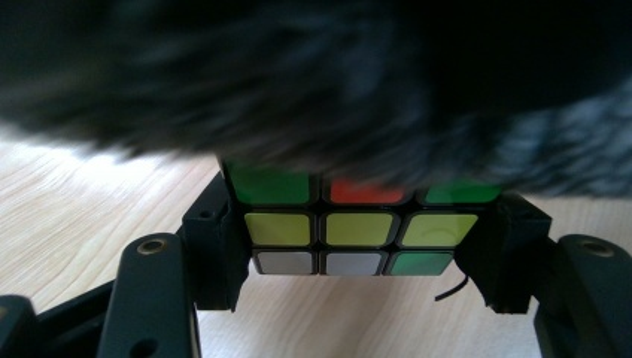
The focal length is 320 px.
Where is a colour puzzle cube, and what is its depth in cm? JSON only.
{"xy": [336, 227], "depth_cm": 8.2}
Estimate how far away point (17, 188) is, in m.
0.192
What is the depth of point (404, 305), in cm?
14.6
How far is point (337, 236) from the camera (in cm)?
8.5
